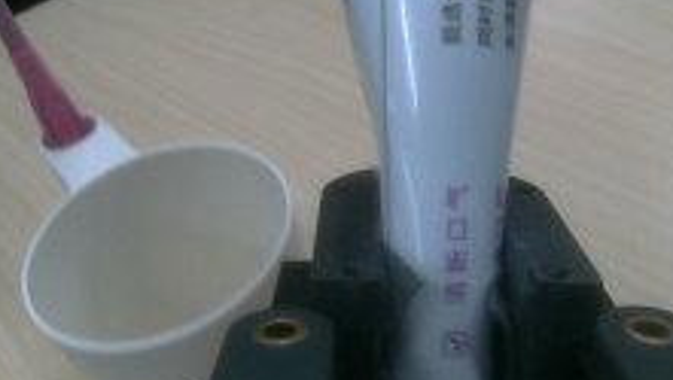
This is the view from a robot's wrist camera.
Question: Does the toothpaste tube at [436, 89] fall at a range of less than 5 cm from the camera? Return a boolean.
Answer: false

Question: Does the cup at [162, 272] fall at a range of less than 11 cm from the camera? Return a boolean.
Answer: false

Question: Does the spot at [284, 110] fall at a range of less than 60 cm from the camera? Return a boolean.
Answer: true

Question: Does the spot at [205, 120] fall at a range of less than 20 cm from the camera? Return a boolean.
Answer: false

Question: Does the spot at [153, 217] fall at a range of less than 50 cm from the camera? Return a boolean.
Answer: true

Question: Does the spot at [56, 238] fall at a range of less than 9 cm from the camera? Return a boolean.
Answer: false

